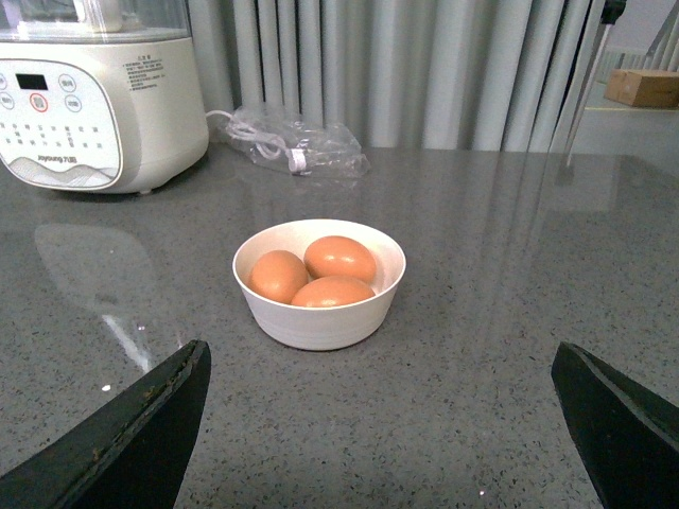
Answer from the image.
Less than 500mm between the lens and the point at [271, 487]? Yes
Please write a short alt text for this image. A gripper's open fingers facing a white bowl of eggs on a dark speckled table.
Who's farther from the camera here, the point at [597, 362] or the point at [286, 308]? Farther: the point at [286, 308]
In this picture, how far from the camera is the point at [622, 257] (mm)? It's 397mm away.
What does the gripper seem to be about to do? It may be about to pick up the bowl or one of the things in it, though it isn't holding anything yet.
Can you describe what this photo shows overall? A white bowl holding three brownish-orange eggs sits on a dark speckled tabletop, with two dark gripper fingers reaching in from the bottom corners. Behind it are a white appliance with a control panel, a clear plastic bag with a white cord, and pale vertical panels that look like curtains or blinds. A brown box is visible in the background on the right.
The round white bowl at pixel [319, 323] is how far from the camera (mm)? That's 256mm.
